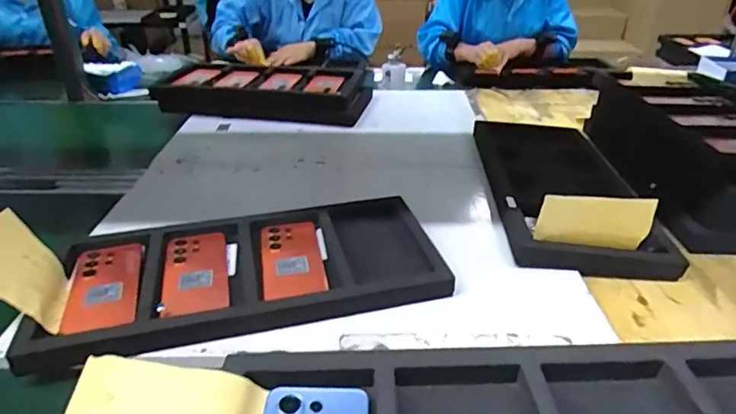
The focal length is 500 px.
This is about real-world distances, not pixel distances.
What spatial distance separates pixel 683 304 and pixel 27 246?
80.1 centimetres

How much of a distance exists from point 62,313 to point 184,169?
392 mm

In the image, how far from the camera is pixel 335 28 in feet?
5.356

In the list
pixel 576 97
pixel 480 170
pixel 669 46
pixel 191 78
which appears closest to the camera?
pixel 480 170

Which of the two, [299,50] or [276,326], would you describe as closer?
[276,326]

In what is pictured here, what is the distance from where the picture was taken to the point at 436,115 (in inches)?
47.19

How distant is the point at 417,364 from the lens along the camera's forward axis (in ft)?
1.278

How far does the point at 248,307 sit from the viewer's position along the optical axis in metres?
0.564

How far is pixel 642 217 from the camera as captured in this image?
61.6 cm

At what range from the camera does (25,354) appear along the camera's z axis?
19.87 inches

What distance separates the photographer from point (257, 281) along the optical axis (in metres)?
0.611

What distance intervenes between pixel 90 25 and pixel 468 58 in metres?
1.129

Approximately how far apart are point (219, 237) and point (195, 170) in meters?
0.275

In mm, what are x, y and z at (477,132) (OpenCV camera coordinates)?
(230, -158, 1045)

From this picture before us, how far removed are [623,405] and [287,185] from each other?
0.690 m

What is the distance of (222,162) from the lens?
3.032 feet

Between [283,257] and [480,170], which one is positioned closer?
[283,257]

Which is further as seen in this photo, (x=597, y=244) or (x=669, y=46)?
(x=669, y=46)

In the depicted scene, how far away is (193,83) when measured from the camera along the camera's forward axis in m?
1.215

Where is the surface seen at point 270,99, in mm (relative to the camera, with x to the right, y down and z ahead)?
(-233, -258, 1191)

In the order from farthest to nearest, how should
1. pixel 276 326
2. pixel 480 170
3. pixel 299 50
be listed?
pixel 299 50, pixel 480 170, pixel 276 326

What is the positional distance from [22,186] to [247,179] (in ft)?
1.334

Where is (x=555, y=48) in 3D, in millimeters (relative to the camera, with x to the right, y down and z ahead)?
(600, -508, 1588)
